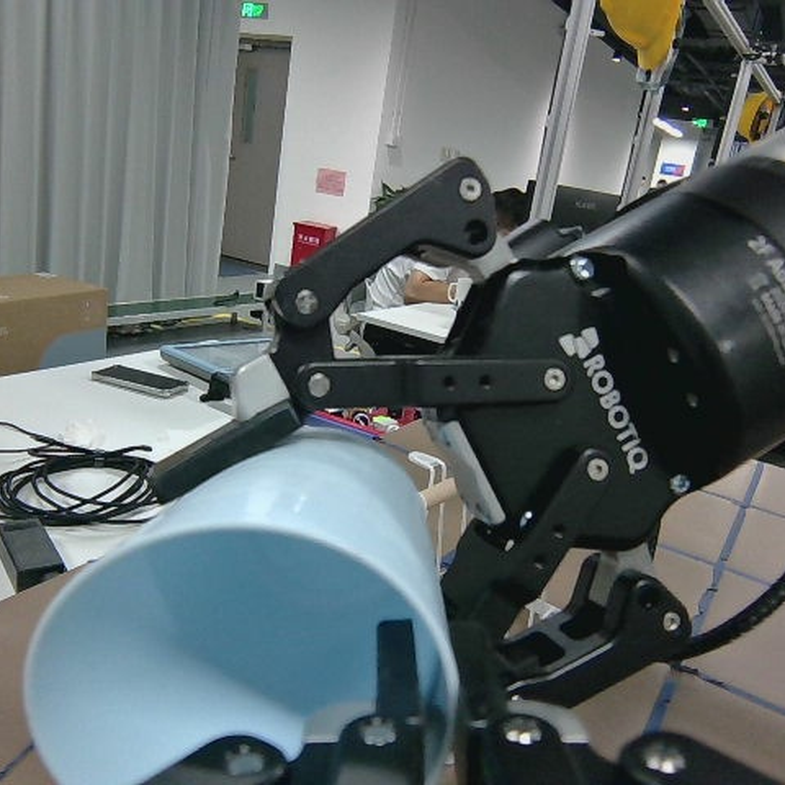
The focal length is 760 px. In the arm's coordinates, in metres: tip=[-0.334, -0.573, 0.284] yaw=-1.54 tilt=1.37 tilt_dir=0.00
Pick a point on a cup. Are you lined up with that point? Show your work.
Cup: pixel (228, 622)
Where the gripper would land if lowered straight down: (442, 667)
Error right in the image: about -0.049 m
Error up in the image: about 0.027 m
Image right, in the arm's axes = (cos(yaw), sin(yaw)) = (cos(-1.54), sin(-1.54)) = (0.031, -1.000)
Image up, in the arm's axes = (-sin(yaw), cos(yaw)) = (1.000, 0.031)
Move = error right * image right + error up * image up = -0.049 * (0.031, -1.000) + 0.027 * (1.000, 0.031) = (0.025, 0.050) m
New position = tip + move = (-0.334, -0.573) + (0.025, 0.050) = (-0.309, -0.523) m
Length of the move = sqrt(0.025^2 + 0.050^2) = 0.056 m
Lined up (within 0.02 m)? 0.056 >= 0.02, so no
